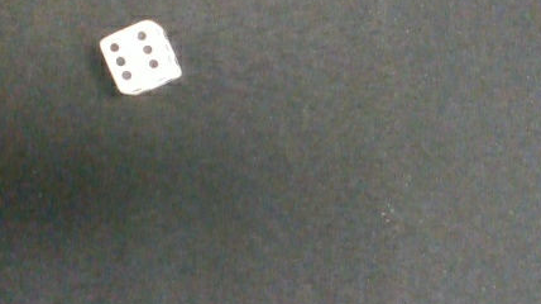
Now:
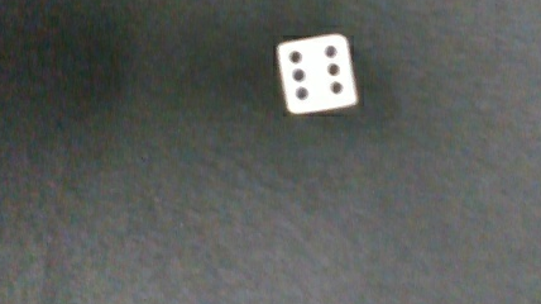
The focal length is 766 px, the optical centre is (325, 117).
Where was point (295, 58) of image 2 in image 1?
[117, 49]
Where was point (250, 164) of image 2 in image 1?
[112, 147]
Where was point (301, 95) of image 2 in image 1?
[128, 77]
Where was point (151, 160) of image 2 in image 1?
[29, 165]
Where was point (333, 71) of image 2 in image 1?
[148, 51]
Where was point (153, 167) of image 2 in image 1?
[33, 170]
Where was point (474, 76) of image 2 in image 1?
[275, 29]
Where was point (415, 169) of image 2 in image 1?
[247, 116]
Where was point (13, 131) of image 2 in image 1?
out of view
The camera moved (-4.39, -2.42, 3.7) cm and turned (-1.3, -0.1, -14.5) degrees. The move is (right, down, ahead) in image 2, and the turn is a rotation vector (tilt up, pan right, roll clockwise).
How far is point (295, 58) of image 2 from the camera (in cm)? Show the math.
In image 1: (117, 49)
Lens distortion: small
Corrected for the turn = (117, 49) rotated by (1.3, 0.1, 14.5) degrees = (144, -18)
Disparity in x = 144 − 295 = -151 px
Pixels from centre = 144 − 325 = -181 px
Depth = (focal length × move right − pixels from centre × move ahead) ÷ disparity = (766 × (-4.39) − (-181) × 3.7) ÷ (-151) = (-3362.74 − (-669.7)) ÷ (-151) = -2693.04 ÷ (-151) = 17.8 cm
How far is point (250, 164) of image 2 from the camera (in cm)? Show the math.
In image 1: (112, 147)
Lens distortion: small
Corrected for the turn = (112, 147) rotated by (1.3, 0.1, 14.5) degrees = (115, 76)
Disparity in x = 115 − 250 = -135 px
Pixels from centre = 115 − 325 = -210 px
Depth = (focal length × move right − pixels from centre × move ahead) ÷ disparity = (766 × (-4.39) − (-210) × 3.7) ÷ (-135) = (-3362.74 − (-777)) ÷ (-135) = -2585.74 ÷ (-135) = 19.2 cm
